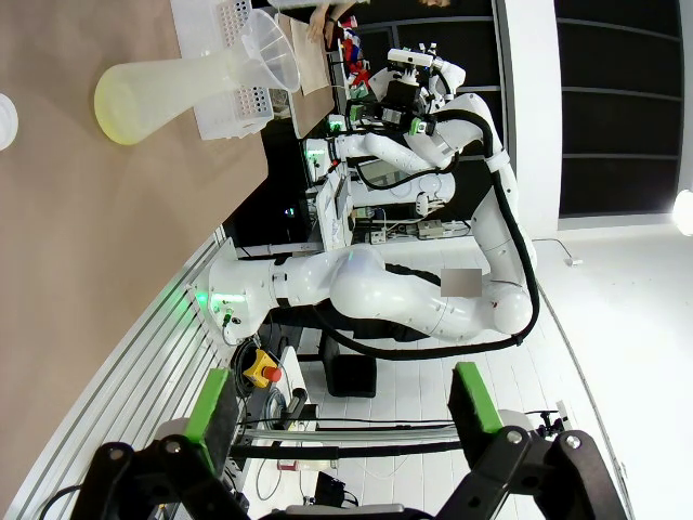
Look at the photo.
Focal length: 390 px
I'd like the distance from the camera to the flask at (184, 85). Depth: 37 cm.
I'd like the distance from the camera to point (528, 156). Depth: 411 cm.
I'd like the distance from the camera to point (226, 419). Depth: 12 cm.
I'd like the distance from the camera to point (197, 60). Depth: 37 cm.
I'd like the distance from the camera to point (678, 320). Depth: 282 cm.
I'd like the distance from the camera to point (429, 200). Depth: 296 cm.
